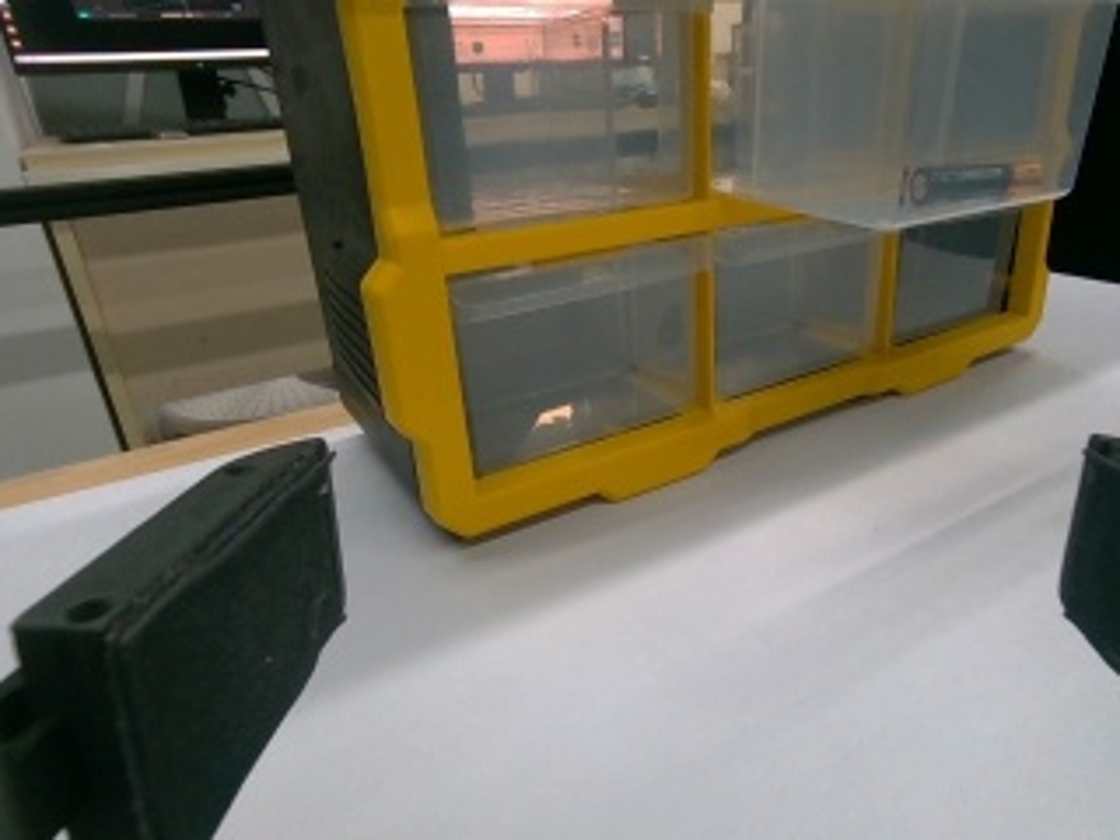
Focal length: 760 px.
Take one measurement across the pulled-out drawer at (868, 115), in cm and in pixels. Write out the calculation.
Real size ≈ 13.7 cm
Endpoints: (736, 115), (1090, 115)
Size in the image = 1090 − 736 = 354 px
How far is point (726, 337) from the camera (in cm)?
35.5
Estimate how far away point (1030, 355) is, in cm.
46.1
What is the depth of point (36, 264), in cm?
114.7
